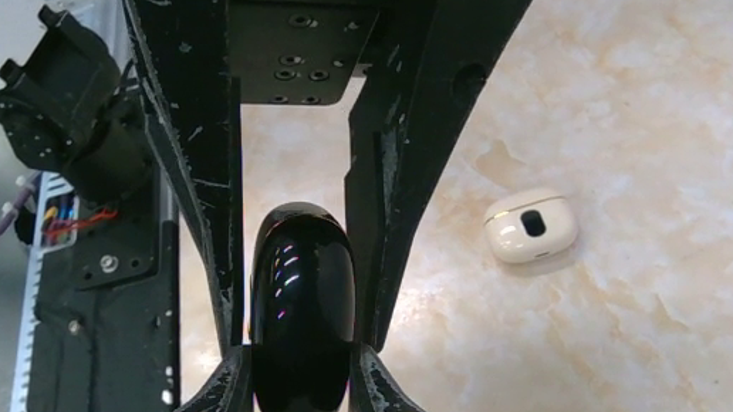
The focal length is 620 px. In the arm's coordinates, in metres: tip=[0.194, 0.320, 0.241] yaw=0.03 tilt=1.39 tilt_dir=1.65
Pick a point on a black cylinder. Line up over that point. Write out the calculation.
Black cylinder: pixel (303, 279)
Where the gripper would land: (306, 360)
Gap right in the picture ≈ 0.006 m
Gap up in the picture ≈ 0.009 m
Picture right, in the arm's axes = (cos(yaw), sin(yaw)) = (cos(0.03), sin(0.03)) = (1.000, 0.030)
Picture up, in the arm's axes = (-sin(yaw), cos(yaw)) = (-0.030, 1.000)
Move = gap right * picture right + gap up * picture up = 0.006 * (1.000, 0.030) + 0.009 * (-0.030, 1.000) = (0.006, 0.009) m
New position = tip + move = (0.194, 0.320) + (0.006, 0.009) = (0.200, 0.329) m
Distance to move = sqrt(0.006^2 + 0.009^2) = 0.011 m
Already lined up (within 0.02 m)? 0.011 < 0.02, so yes
